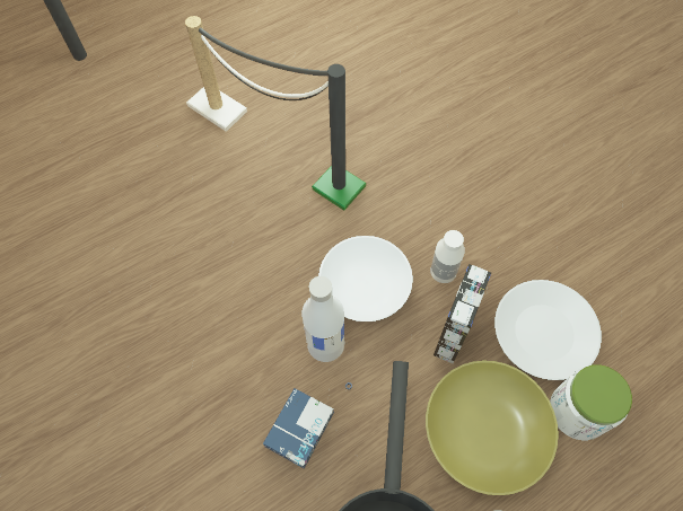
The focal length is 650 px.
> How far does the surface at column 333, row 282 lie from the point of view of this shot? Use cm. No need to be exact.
108 cm
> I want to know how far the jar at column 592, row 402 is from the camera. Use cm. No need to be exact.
89 cm
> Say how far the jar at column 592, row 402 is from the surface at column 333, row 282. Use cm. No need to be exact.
43 cm
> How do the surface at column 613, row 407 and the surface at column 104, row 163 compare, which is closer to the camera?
the surface at column 613, row 407
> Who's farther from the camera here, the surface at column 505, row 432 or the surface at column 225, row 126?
the surface at column 225, row 126
